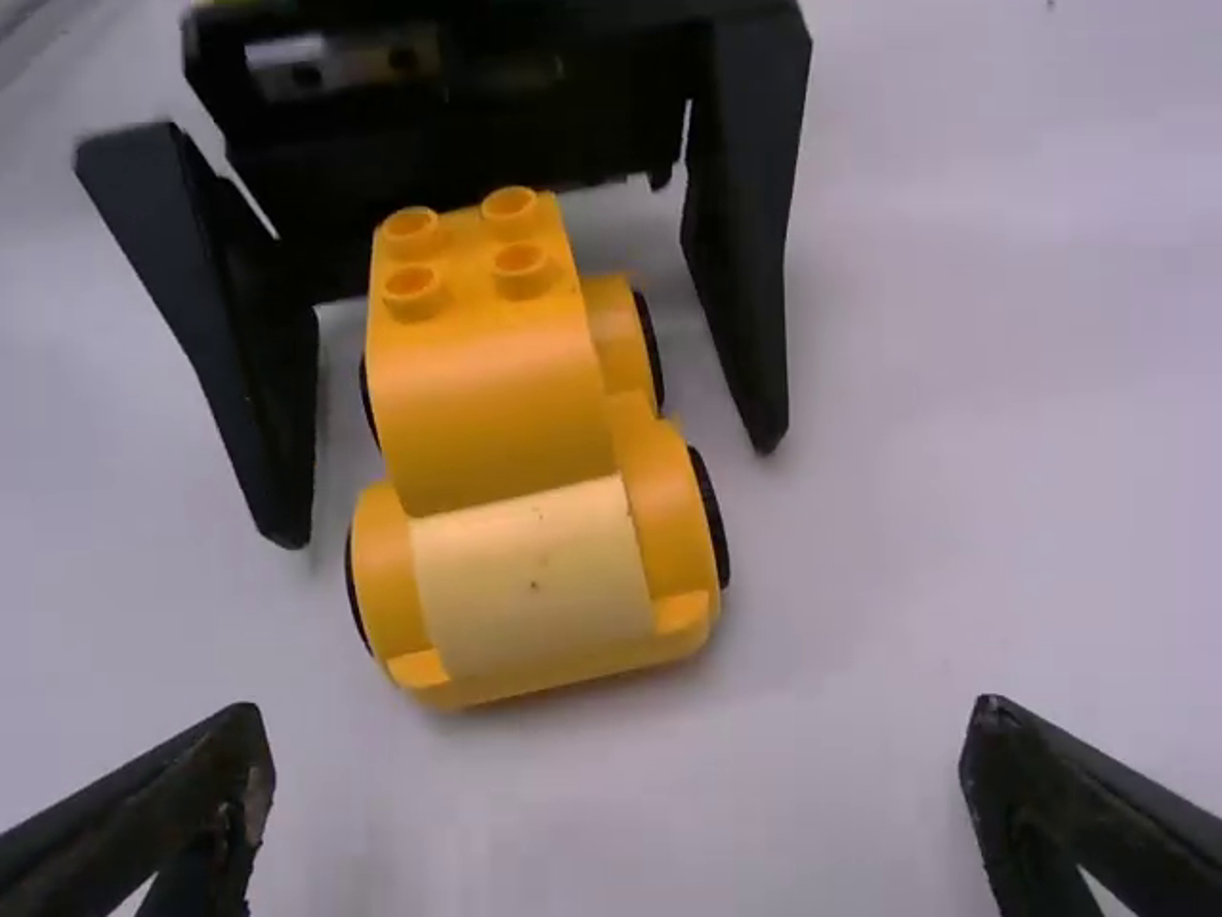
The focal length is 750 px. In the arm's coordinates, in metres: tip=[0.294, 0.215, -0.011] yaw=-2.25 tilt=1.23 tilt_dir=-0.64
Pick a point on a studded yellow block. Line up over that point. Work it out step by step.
Studded yellow block: pixel (531, 553)
Where the gripper would land: (640, 824)
Offset right in the image ≈ -0.012 m
Offset up in the image ≈ 0.025 m
Image right, in the arm's axes = (cos(yaw), sin(yaw)) = (cos(-2.25), sin(-2.25)) = (-0.628, -0.778)
Image up, in the arm's axes = (-sin(yaw), cos(yaw)) = (0.778, -0.628)
Move = offset right × image right + offset up × image up = -0.012 × (-0.628, -0.778) + 0.025 × (0.778, -0.628) = (0.027, -0.006) m
Goal = tip + move = (0.294, 0.215) + (0.027, -0.006) = (0.321, 0.209) m
Length of the move = √(0.027² + (-0.006)²) = 0.028 m
Lined up before the move (within 0.02 m)? 0.028 ≥ 0.02, so no
